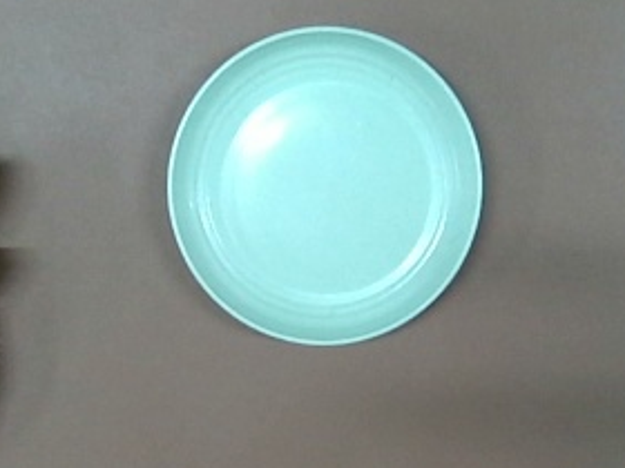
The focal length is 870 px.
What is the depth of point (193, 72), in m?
0.554
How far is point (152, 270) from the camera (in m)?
0.585
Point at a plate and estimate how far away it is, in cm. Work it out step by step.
Pixel: (324, 170)
Edge pixels: (324, 27), (324, 344)
Span in pixels = 344 - 27 = 317 px
True span ≈ 19.9 cm
Distance from the camera = focal length * true span / span in pixels = 870 * 19.9 / 317 = 54.6 cm
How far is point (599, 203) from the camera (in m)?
0.568
